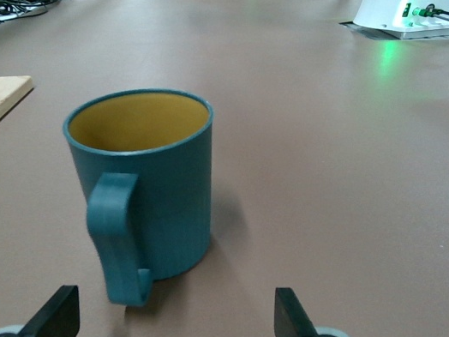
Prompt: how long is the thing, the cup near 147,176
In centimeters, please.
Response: 11.7 cm

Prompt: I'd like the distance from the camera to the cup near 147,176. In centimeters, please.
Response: 15.7 cm

